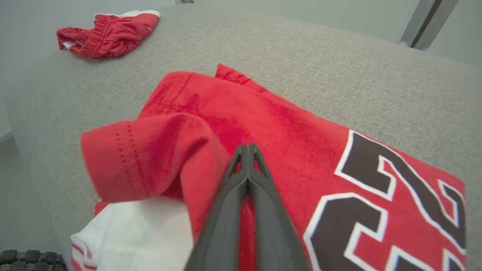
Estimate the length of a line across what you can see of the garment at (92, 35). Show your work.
True span: about 15.9 cm
Edge pixels: (57, 39), (151, 31)
Span in the image = sqrt((151 - 57)^2 + (39 - 31)^2) = 94 px
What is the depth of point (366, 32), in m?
0.589
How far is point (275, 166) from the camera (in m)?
0.109
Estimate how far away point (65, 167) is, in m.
0.189
